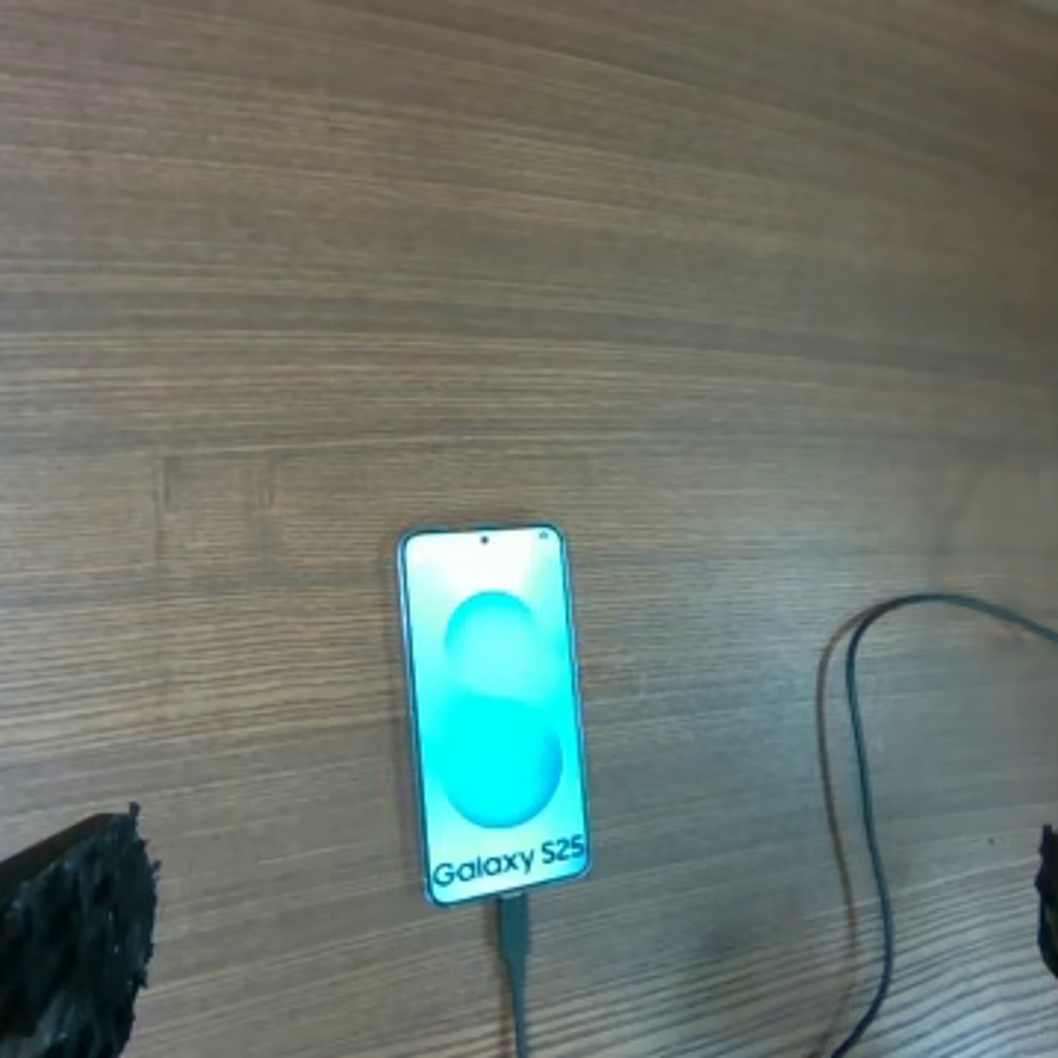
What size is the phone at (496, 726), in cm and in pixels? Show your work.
True size ≈ 14.4 cm
Edges: (480, 529), (511, 890)
Size in the image = sqrt((511 - 480)^2 + (890 - 529)^2) = 362 px
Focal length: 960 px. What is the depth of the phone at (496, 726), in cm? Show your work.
Distance = focal length * true size / size in the image = 960 * 14.4 / 362 = 38.2 cm
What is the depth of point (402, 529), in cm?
38.2
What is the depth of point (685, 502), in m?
0.444
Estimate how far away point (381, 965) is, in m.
0.361
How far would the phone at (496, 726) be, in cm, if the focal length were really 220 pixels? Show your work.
Distance = focal length * true size / size in the image = 220 * 14.4 / 362 = 8.8 cm
